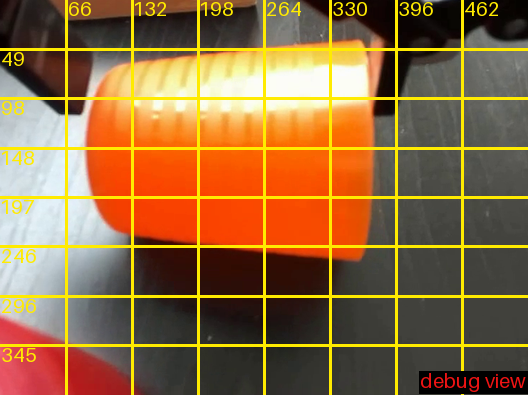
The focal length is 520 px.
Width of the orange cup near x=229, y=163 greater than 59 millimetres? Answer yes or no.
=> yes
